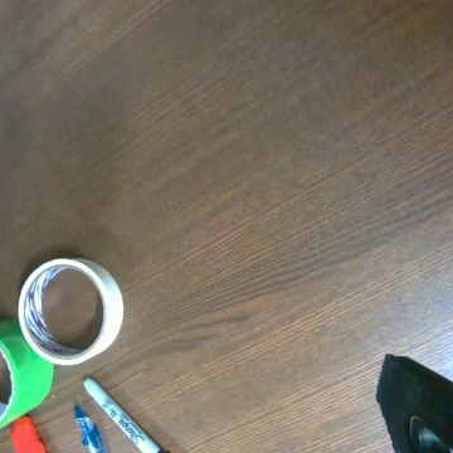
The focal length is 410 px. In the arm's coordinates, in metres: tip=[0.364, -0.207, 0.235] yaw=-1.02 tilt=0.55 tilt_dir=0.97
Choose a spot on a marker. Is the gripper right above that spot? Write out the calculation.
Marker: pixel (140, 433)
Going straight down, the gripper lands at: (263, 289)
Gap right in the image ≈ -0.102 m
Gap up in the image ≈ -0.123 m
Image right, in the arm's axes = (cos(yaw), sin(yaw)) = (cos(-1.02), sin(-1.02)) = (0.523, -0.852)
Image up, in the arm's axes = (-sin(yaw), cos(yaw)) = (0.852, 0.523)
Move = gap right × image right + gap up × image up = -0.102 × (0.523, -0.852) + (-0.123) × (0.852, 0.523) = (-0.158, 0.023) m
Goal = tip + move = (0.364, -0.207) + (-0.158, 0.023) = (0.206, -0.184) m
Length of the move = √((-0.158)² + 0.023²) = 0.160 m
Lined up (within 0.02 m)? 0.160 ≥ 0.02, so no
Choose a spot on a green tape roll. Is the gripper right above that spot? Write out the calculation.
Green tape roll: pixel (29, 366)
Going straight down, the gripper lands at: (263, 289)
Gap right in the image ≈ -0.195 m
Gap up in the image ≈ -0.068 m
Image right, in the arm's axes = (cos(yaw), sin(yaw)) = (cos(-1.02), sin(-1.02)) = (0.523, -0.852)
Image up, in the arm's axes = (-sin(yaw), cos(yaw)) = (0.852, 0.523)
Move = gap right × image right + gap up × image up = -0.195 × (0.523, -0.852) + (-0.068) × (0.852, 0.523) = (-0.160, 0.131) m
Goal = tip + move = (0.364, -0.207) + (-0.160, 0.131) = (0.204, -0.076) m
Length of the move = √((-0.160)² + 0.131²) = 0.207 m
Lined up (within 0.02 m)? 0.207 ≥ 0.02, so no
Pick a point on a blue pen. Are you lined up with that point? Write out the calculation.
Blue pen: pixel (87, 427)
Going straight down, the gripper lands at: (263, 289)
Gap right in the image ≈ -0.153 m
Gap up in the image ≈ -0.124 m
Image right, in the arm's axes = (cos(yaw), sin(yaw)) = (cos(-1.02), sin(-1.02)) = (0.523, -0.852)
Image up, in the arm's axes = (-sin(yaw), cos(yaw)) = (0.852, 0.523)
Move = gap right × image right + gap up × image up = -0.153 × (0.523, -0.852) + (-0.124) × (0.852, 0.523) = (-0.186, 0.066) m
Goal = tip + move = (0.364, -0.207) + (-0.186, 0.066) = (0.178, -0.141) m
Length of the move = √((-0.186)² + 0.066²) = 0.197 m
Lined up (within 0.02 m)? 0.197 ≥ 0.02, so no
